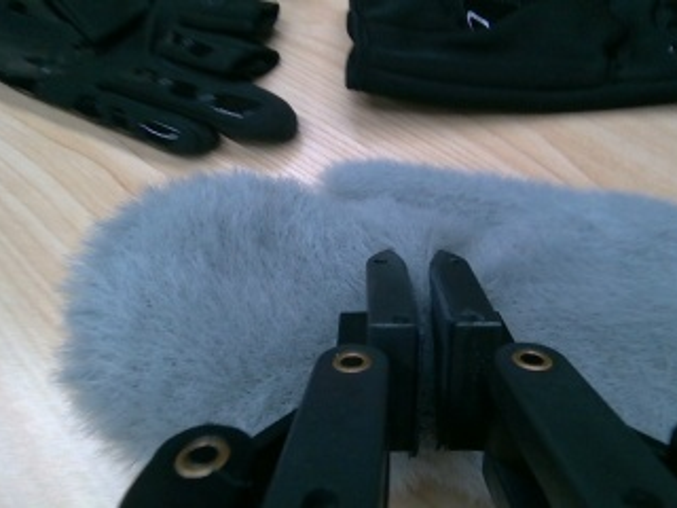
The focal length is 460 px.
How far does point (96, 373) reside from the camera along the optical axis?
0.131 metres

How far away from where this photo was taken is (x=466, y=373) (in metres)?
0.077

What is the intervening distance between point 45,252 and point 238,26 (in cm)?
12.7

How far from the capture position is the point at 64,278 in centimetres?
17.3

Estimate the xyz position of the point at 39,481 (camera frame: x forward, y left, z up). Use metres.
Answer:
(0.139, 0.086, -0.066)

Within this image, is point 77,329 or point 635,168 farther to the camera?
point 635,168

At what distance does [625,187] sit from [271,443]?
0.166m

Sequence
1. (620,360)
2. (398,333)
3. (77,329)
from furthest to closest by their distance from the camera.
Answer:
(77,329), (620,360), (398,333)

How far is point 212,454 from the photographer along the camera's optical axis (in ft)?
0.199

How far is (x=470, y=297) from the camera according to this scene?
0.278 feet

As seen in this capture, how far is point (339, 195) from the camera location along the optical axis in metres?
0.172

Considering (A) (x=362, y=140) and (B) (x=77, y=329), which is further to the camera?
(A) (x=362, y=140)

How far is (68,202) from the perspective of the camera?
191 mm

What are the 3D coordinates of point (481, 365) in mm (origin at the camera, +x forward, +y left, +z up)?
(76, -24, -19)

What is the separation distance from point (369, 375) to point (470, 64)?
160mm

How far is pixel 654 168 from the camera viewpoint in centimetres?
17.1

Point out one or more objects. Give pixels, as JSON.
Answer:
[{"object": "grey fleece mitten", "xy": [246, 307]}]
